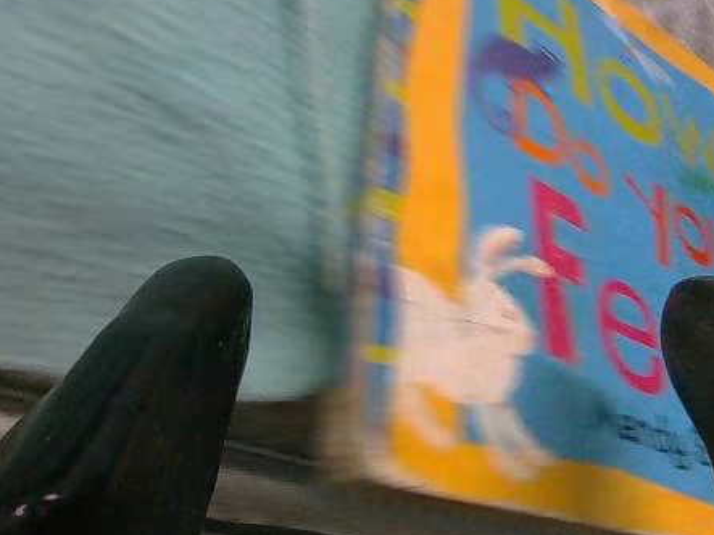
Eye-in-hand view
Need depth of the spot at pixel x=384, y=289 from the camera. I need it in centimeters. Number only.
10.6
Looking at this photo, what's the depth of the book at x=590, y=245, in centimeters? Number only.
13.9
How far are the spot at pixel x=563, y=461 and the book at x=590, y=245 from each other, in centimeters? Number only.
5.0
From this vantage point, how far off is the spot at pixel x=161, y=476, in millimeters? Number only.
69
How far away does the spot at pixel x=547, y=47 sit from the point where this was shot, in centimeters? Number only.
15.9
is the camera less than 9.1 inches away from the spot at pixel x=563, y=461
Yes
